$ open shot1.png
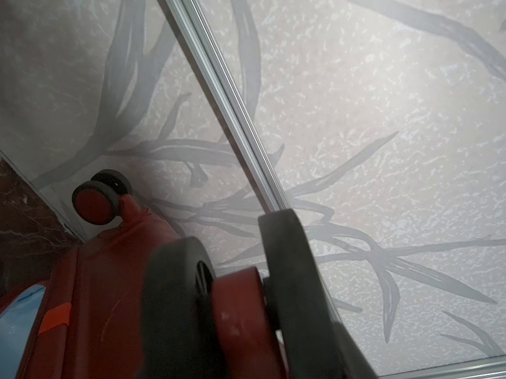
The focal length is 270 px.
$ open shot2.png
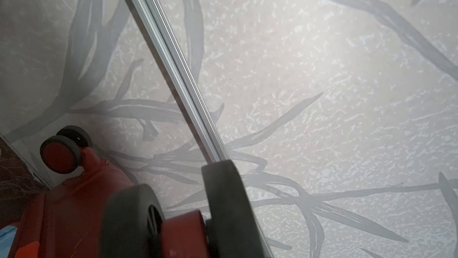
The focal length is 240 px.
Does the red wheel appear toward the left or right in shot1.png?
left
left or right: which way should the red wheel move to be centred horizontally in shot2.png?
right
